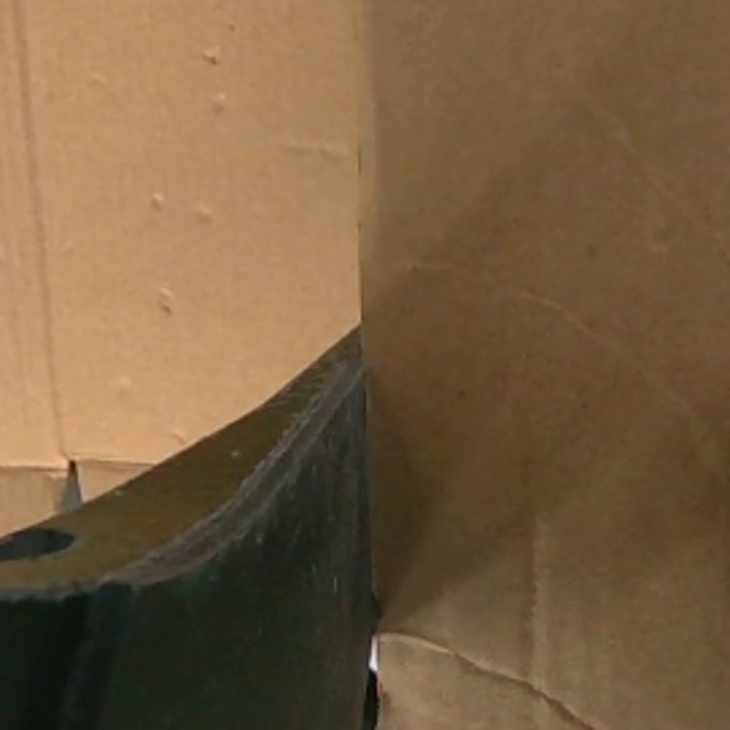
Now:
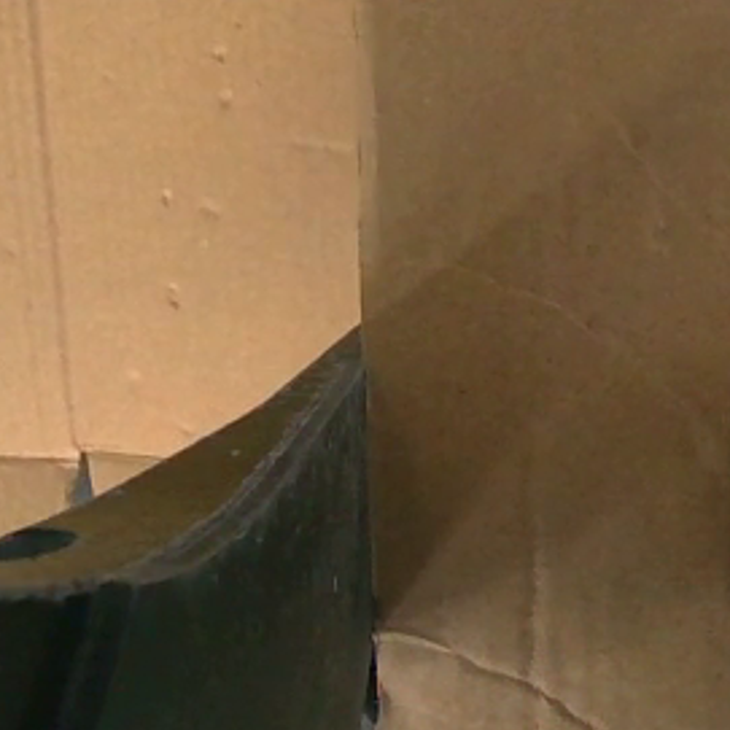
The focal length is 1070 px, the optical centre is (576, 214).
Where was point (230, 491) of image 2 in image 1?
on the gripper
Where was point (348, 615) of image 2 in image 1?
on the gripper
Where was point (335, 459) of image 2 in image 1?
on the gripper
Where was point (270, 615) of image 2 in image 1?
on the gripper
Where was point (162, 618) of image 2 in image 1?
on the gripper
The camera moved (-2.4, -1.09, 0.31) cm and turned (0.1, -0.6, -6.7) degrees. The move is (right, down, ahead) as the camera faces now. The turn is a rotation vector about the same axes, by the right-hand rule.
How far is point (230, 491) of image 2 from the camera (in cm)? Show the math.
Match in image 1: it moves with the camera, so can't triangulate
Depth ≈ 8.8 cm
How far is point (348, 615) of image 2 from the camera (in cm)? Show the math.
Match in image 1: it moves with the camera, so can't triangulate
Depth ≈ 10.6 cm
